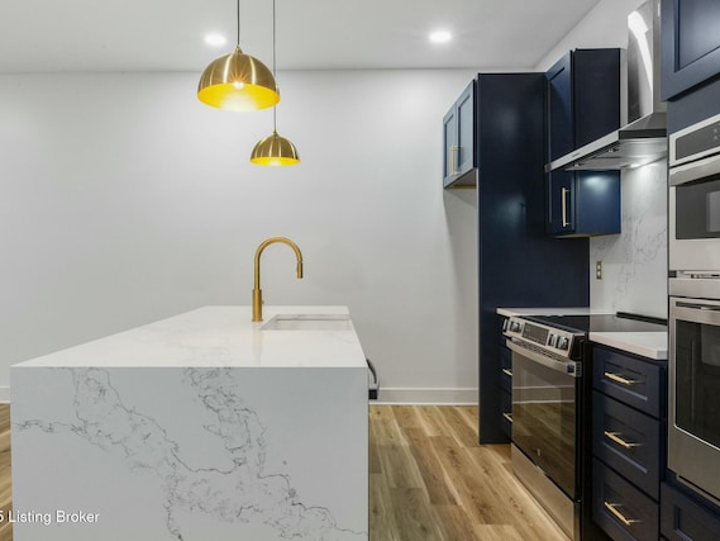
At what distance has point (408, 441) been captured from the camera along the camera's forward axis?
3214mm

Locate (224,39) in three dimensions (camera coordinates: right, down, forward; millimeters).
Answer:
(-978, -1663, 3523)

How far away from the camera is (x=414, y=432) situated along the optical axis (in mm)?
3387

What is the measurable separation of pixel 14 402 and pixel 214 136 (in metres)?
3.18

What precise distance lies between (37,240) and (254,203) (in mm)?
1875

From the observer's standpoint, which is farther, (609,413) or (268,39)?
(268,39)

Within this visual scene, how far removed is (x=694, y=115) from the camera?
1477mm

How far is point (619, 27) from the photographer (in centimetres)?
286

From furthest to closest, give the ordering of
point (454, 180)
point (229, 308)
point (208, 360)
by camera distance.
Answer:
1. point (454, 180)
2. point (229, 308)
3. point (208, 360)

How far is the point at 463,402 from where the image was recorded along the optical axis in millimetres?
4086

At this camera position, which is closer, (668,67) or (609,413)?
(668,67)

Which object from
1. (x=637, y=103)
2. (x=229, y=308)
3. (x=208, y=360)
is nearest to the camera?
(x=208, y=360)

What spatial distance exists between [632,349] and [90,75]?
4.46 m

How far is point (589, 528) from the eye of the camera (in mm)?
2039

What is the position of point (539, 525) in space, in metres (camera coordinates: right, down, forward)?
(0.81, 1.15, 2.20)

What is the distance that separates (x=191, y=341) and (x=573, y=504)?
1.71m

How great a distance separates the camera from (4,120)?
412cm

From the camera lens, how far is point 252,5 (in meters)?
3.05

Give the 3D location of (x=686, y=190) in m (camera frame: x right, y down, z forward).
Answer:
(0.99, -0.24, 1.48)

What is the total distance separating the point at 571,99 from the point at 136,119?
337cm

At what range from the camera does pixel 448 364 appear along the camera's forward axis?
410 centimetres

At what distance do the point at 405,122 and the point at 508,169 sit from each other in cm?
126
